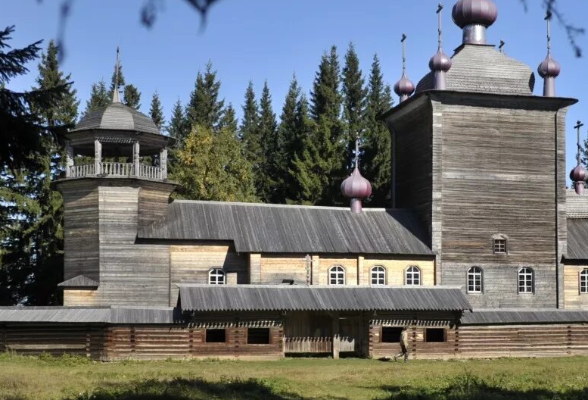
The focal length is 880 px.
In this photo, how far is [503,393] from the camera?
69.5 feet

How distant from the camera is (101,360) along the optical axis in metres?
32.8

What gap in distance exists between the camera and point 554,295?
3915 cm

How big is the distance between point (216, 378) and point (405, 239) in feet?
50.1

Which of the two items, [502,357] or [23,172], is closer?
[23,172]

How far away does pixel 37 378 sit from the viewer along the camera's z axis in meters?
25.4

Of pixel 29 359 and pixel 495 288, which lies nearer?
pixel 29 359

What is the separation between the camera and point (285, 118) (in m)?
71.9

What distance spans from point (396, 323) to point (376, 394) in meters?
13.1

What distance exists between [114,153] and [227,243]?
7.25 m

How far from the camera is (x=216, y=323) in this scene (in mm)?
33974

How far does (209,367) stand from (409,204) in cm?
1534

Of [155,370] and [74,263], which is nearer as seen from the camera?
[155,370]

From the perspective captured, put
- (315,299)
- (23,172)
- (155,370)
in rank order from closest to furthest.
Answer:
(23,172) < (155,370) < (315,299)

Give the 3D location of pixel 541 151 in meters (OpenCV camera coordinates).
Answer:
(11.47, -2.26, 40.02)

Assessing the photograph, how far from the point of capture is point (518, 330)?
1419 inches

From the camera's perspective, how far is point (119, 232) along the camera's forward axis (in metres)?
36.5

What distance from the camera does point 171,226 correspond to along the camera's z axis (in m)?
37.3

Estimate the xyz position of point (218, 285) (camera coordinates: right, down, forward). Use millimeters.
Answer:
(-2979, 3397, 35060)

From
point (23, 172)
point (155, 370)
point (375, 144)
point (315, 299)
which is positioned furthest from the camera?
point (375, 144)

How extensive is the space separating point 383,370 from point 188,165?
26.8 meters

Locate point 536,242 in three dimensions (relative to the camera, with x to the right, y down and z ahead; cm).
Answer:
(1111, 196, 3955)

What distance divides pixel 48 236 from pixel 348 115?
975 inches
